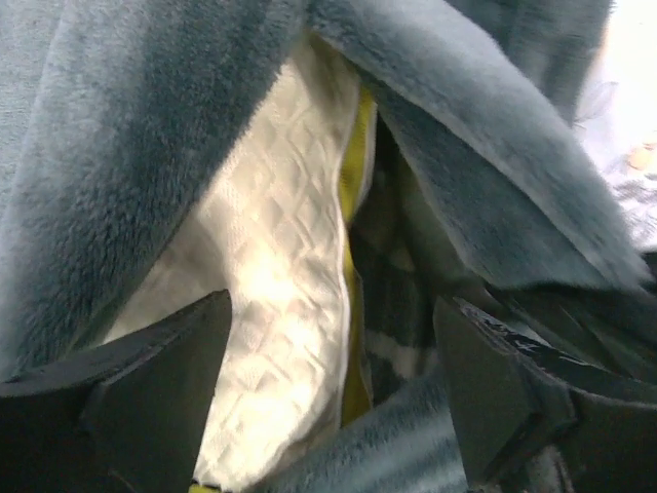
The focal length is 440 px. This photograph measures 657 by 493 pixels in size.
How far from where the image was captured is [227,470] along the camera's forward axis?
0.16 m

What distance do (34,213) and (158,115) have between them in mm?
39

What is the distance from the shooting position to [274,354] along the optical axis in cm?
15.7

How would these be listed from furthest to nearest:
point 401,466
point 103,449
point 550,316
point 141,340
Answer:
point 401,466 > point 550,316 > point 141,340 > point 103,449

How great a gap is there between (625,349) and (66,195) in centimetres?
14.6

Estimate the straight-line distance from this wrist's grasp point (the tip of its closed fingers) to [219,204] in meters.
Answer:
0.05

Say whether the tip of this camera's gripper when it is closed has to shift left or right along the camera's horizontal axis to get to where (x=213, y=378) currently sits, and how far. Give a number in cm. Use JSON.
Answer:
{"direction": "left", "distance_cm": 3.4}

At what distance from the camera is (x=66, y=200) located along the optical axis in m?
0.11

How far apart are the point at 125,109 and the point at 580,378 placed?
4.49 inches

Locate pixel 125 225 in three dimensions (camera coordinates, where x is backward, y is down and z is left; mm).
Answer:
(-115, -6, 53)

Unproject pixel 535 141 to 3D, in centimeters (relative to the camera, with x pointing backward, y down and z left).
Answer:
(-11.0, -2.6, -5.1)

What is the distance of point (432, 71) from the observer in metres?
0.11

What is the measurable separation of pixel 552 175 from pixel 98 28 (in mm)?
118

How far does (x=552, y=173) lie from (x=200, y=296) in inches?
4.39

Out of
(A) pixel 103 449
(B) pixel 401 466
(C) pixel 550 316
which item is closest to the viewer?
(A) pixel 103 449

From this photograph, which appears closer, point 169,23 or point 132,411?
point 132,411

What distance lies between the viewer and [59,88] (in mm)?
109

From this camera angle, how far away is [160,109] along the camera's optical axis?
0.11m

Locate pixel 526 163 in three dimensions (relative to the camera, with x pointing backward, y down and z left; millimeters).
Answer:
(-111, -21, -50)

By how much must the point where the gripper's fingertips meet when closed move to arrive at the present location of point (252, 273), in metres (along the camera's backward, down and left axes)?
(-0.001, -0.009, 0.024)

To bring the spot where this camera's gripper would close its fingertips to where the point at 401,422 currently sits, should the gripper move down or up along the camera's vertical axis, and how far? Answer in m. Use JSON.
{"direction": "down", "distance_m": 0.049}

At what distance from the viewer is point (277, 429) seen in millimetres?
161

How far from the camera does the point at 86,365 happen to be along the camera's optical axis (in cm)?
8.5

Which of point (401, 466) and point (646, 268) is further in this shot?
point (401, 466)

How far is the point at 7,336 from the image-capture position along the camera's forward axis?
0.11 m

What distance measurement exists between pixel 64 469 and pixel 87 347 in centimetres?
6.7
